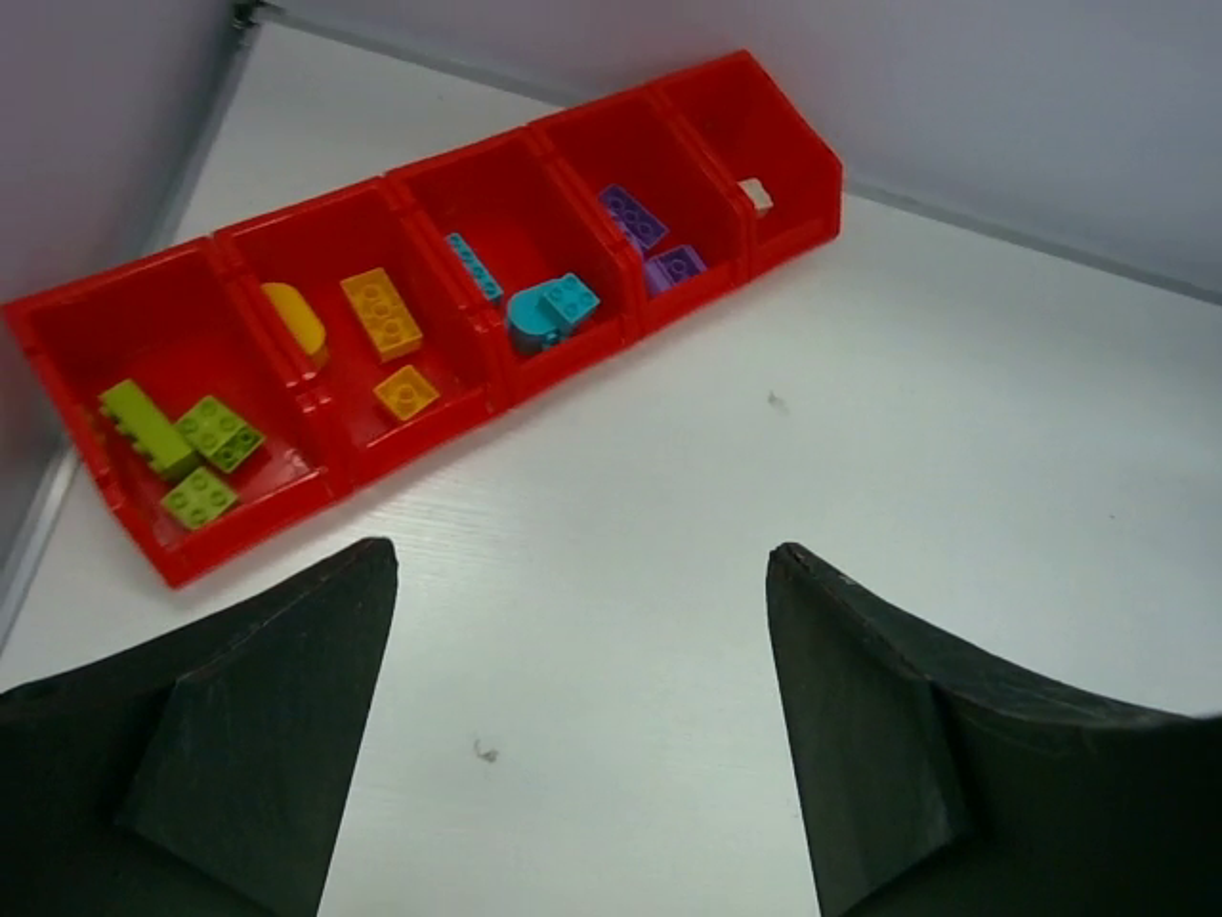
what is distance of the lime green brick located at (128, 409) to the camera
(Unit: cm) 44.9 cm.
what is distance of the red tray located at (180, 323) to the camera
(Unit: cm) 49.1 cm.
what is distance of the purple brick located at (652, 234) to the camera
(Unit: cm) 61.4 cm.
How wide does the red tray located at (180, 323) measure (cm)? 17.5 cm.
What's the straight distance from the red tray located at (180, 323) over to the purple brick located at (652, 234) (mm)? 357 mm.
